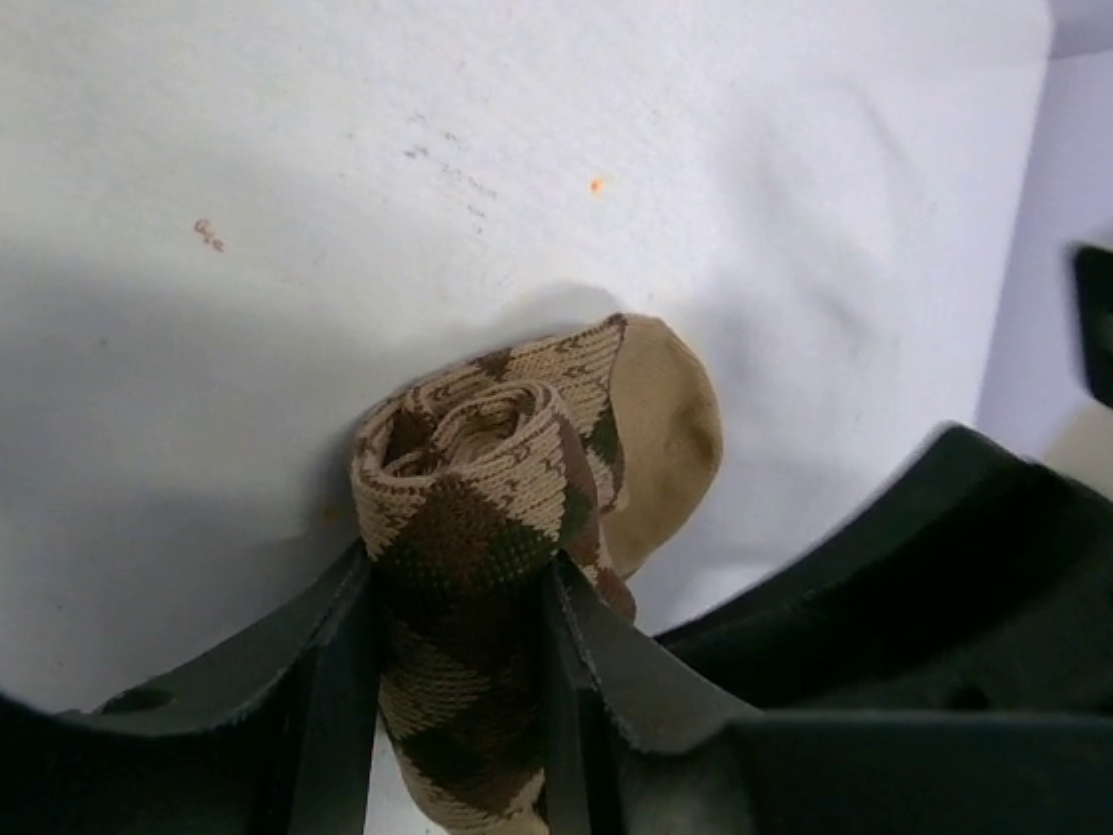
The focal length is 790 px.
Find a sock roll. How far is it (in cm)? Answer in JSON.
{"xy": [478, 506], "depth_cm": 12.4}
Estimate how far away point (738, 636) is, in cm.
17.3
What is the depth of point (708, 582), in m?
0.285
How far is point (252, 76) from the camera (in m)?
0.128
